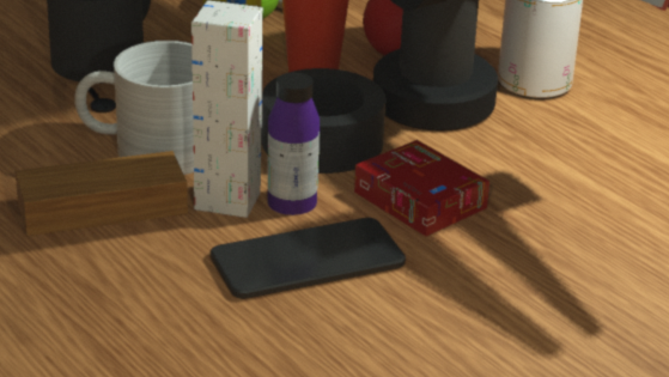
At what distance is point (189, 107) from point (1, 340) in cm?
28.9

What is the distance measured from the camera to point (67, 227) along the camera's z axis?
4.388 feet

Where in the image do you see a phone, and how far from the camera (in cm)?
(305,257), 130.1 cm

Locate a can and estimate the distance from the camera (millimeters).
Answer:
(540, 32), 1527 millimeters

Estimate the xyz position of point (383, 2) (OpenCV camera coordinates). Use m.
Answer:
(0.049, -0.183, 1.592)

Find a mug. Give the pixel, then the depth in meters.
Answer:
(146, 104), 1.385 meters

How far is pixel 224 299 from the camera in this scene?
126.2cm

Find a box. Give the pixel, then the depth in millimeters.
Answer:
(226, 107), 1314 millimeters

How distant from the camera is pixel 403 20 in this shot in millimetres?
1504

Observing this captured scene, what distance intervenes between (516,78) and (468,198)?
9.25 inches

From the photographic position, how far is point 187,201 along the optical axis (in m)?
1.360

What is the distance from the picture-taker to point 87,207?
1333mm

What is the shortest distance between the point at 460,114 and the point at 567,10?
14.5cm

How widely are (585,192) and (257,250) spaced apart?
310mm

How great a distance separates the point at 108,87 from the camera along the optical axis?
1.559 meters

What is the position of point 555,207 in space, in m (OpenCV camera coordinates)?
(0.192, 0.017, 1.396)

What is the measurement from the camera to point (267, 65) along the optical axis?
1.612 m

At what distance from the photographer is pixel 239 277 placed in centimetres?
127.5
